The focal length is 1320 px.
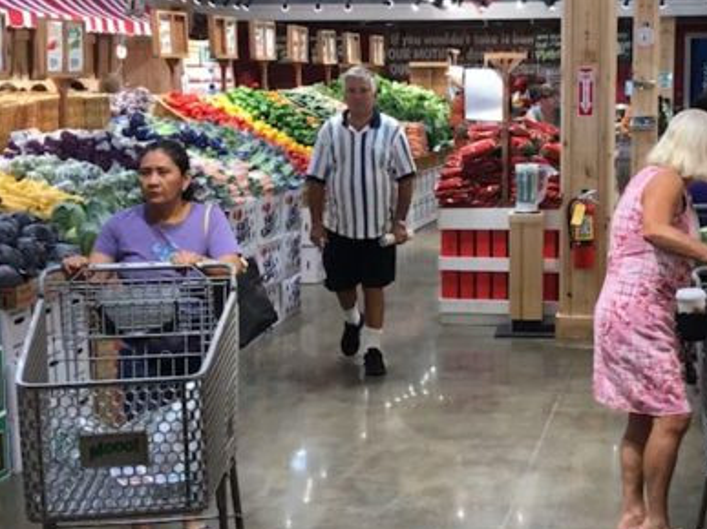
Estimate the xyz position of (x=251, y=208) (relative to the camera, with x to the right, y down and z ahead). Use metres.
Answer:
(-0.67, -0.37, 8.89)

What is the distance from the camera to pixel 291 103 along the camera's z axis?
47.4 ft

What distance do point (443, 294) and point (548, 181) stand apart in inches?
42.5

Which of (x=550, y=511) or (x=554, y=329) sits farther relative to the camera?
(x=554, y=329)

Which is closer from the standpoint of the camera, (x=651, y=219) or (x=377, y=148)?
(x=651, y=219)

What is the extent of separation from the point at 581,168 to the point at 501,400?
1.91 m

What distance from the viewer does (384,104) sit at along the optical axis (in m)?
15.5

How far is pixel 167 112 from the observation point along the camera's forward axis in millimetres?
12052

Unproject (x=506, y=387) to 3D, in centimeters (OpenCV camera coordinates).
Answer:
(82, 66, 706)

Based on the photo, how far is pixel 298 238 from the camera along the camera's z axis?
987 centimetres

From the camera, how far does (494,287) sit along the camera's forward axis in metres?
9.07

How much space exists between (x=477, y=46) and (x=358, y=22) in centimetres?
294

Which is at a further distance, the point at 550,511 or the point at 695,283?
the point at 550,511

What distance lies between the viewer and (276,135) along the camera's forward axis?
12412mm

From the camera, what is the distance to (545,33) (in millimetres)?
30712

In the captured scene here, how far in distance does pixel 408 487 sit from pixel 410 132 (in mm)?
9745

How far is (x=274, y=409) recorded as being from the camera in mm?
6704

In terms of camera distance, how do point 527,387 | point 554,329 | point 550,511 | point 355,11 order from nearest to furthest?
point 550,511 → point 527,387 → point 554,329 → point 355,11

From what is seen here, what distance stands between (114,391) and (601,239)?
16.3 feet

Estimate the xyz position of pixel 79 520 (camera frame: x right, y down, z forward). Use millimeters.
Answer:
(-719, 678, 3565)

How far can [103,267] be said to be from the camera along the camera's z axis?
164 inches

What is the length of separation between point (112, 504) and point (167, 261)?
1095mm

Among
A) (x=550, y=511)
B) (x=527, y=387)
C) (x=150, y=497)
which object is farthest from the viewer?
(x=527, y=387)
